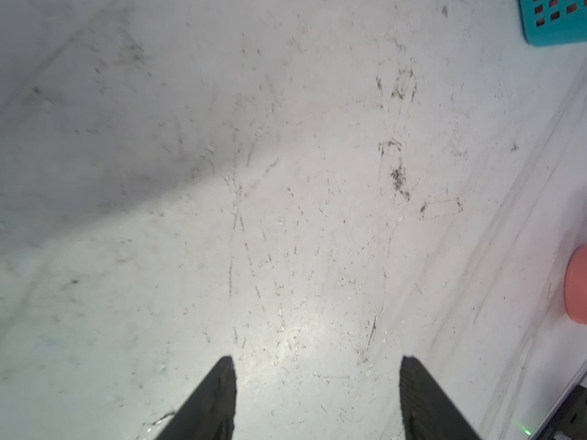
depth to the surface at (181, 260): 0.17 meters
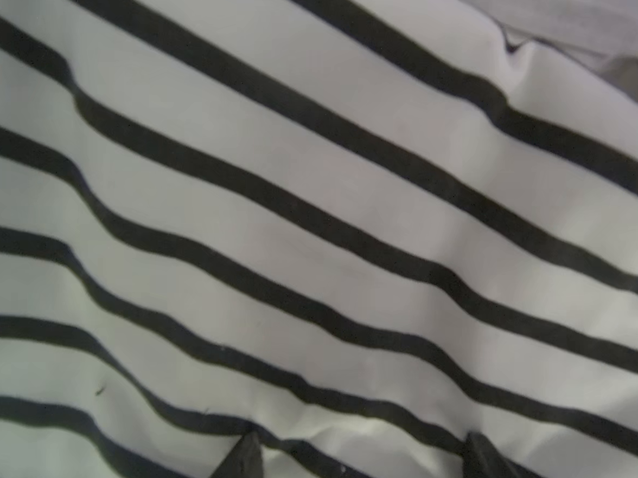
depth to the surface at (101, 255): 0.09 meters
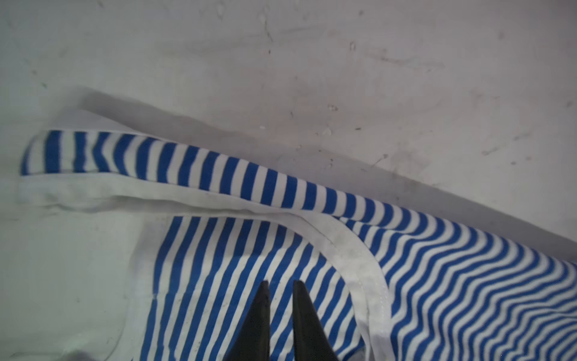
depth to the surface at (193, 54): 0.09 meters
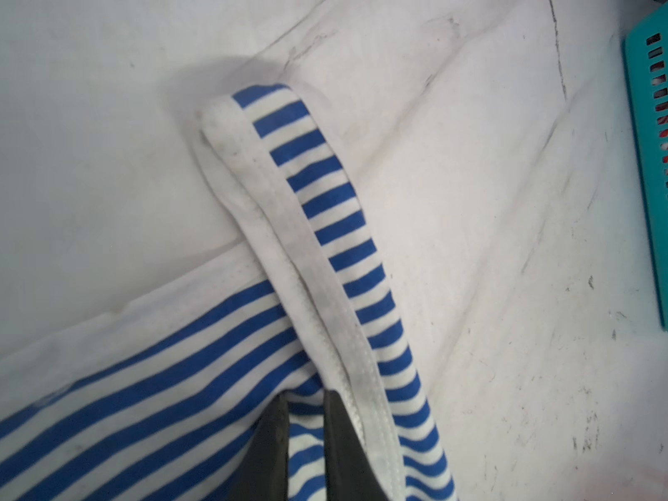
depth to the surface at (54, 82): 0.07 meters
